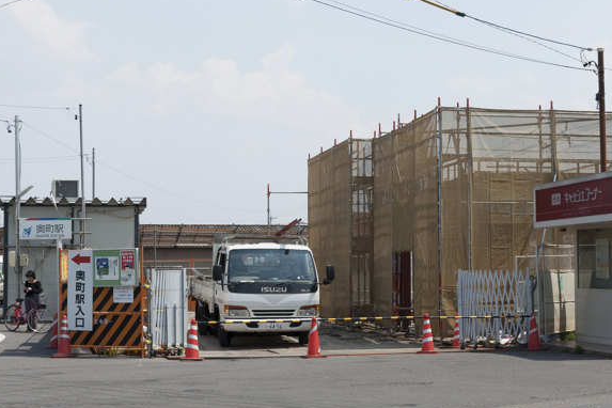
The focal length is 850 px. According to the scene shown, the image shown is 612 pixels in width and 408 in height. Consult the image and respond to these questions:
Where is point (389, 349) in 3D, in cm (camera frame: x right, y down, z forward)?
(183, 321, 1859)

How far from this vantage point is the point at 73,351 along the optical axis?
17.9 metres

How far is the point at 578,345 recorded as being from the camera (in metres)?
17.7

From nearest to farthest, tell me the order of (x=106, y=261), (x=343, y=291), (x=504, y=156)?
(x=106, y=261) < (x=504, y=156) < (x=343, y=291)

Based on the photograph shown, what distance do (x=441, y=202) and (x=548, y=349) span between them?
4252 millimetres

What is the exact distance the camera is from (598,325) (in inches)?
716

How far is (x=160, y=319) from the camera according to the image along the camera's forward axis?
673 inches

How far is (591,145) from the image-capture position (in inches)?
863

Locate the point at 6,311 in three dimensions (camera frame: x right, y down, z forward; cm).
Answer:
(-972, 349, 2763)

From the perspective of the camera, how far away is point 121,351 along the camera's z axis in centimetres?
1714

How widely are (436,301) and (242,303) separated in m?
4.91

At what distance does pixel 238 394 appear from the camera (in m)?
11.3

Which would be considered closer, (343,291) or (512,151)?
(512,151)

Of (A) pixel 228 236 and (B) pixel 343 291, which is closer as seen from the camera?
(A) pixel 228 236

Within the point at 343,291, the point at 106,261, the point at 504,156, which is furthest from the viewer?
the point at 343,291

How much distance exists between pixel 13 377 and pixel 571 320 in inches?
511

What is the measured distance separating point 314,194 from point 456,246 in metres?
11.3

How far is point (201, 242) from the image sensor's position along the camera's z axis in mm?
50963

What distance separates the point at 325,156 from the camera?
2912 cm

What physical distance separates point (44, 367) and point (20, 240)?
15.4 metres

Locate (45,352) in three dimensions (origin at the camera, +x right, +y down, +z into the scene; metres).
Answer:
(-5.42, 3.10, 17.68)

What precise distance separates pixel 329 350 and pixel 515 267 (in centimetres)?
499

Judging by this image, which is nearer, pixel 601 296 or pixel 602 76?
pixel 601 296
